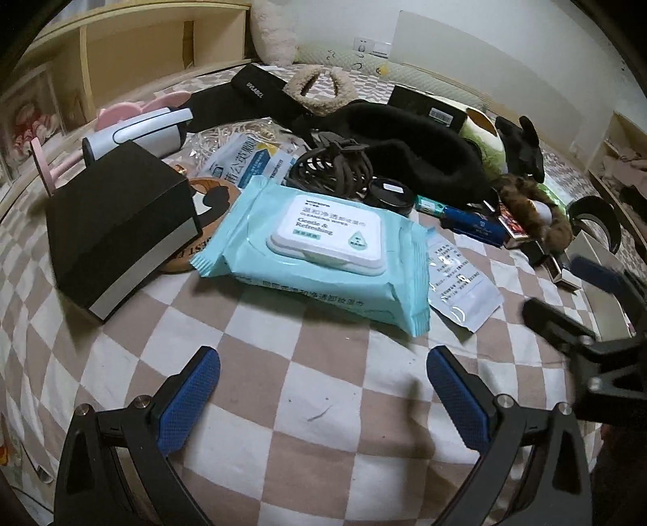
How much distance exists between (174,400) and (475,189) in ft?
0.980

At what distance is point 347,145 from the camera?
0.203m

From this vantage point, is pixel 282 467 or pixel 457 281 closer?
pixel 282 467

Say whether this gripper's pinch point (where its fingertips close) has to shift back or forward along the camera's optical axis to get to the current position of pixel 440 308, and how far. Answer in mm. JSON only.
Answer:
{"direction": "forward", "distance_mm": 26}

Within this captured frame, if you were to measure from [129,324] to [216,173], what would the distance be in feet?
0.482

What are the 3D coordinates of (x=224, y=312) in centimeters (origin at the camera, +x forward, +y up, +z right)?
(13.1, -1.9, -5.4)

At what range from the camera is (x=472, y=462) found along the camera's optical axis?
90 millimetres

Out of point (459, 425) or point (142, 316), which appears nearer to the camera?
point (459, 425)

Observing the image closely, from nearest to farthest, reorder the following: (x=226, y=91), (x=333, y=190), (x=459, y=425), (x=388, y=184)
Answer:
(x=459, y=425) < (x=333, y=190) < (x=388, y=184) < (x=226, y=91)

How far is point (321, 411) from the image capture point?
0.349ft

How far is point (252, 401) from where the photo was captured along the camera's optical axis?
0.341 feet

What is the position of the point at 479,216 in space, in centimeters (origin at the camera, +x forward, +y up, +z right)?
(22.2, 6.5, 17.0)

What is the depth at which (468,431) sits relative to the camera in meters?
0.065

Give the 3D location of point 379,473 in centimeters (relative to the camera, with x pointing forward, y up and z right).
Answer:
(8.8, -9.2, 2.8)

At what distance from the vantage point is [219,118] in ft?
0.902

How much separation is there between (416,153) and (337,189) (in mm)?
128

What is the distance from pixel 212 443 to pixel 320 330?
0.082 metres

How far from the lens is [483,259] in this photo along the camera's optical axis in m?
0.201

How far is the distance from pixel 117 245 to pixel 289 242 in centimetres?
9.6

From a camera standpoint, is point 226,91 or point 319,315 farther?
point 226,91

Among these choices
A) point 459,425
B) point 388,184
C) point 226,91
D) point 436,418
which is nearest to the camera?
point 459,425

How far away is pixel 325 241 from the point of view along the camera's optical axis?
0.456 feet

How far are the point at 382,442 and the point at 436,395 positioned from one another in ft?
0.137

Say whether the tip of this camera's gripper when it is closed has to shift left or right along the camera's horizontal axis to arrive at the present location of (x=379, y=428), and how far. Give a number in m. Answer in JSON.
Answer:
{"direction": "right", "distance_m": 0.028}

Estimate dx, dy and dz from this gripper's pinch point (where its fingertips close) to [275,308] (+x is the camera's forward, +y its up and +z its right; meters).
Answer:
(0.008, 0.017, -0.026)

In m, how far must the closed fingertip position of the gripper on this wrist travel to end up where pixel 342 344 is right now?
0.012

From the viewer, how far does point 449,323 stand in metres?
0.151
